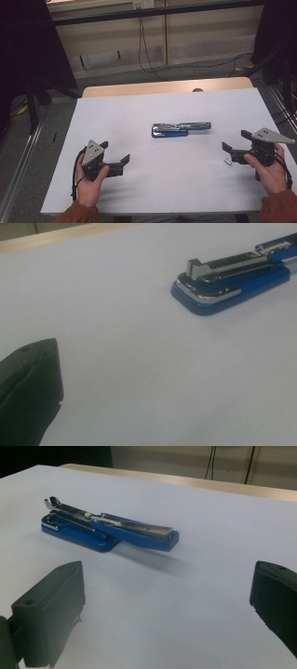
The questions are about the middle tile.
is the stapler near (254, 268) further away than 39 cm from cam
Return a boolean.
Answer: False
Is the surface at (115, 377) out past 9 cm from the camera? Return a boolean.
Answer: True
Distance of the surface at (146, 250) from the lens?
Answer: 35.9 cm
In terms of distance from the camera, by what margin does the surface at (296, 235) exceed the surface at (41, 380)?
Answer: 23.7 cm
